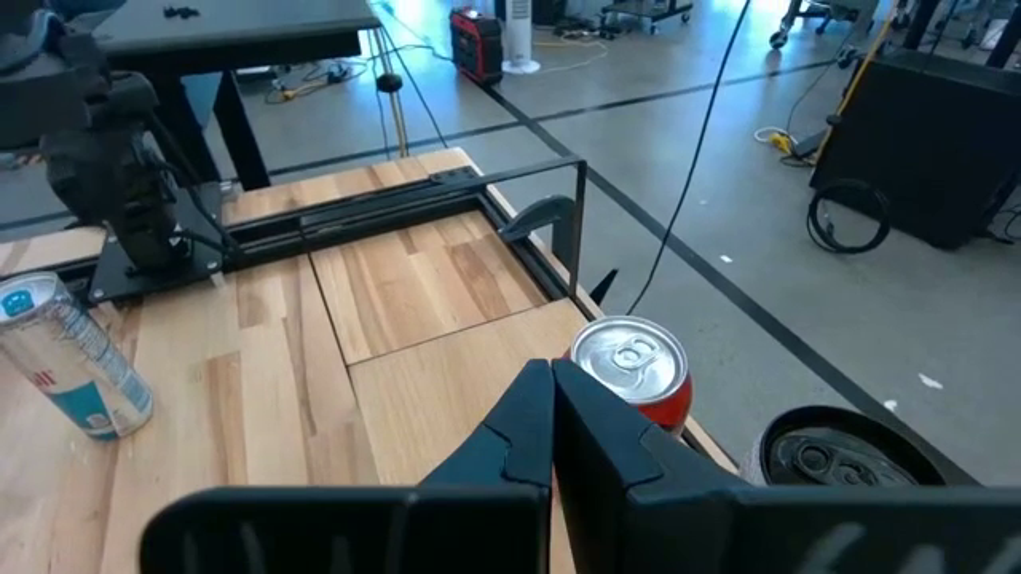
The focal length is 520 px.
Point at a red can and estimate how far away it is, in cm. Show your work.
Position in the image: (626, 349)
Edge pixels: (588, 324), (692, 399)
Size in the image = sqrt((692 - 588)^2 + (399 - 324)^2) = 128 px
Actual size: about 6.0 cm
Distance from the camera = focal length * actual size / size in the image = 520 * 6.0 / 128 = 24.4 cm
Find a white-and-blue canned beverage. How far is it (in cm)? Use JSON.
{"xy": [58, 348], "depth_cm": 36.3}
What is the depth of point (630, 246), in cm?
203.1
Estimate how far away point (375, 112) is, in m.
3.160
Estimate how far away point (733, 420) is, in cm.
140.0
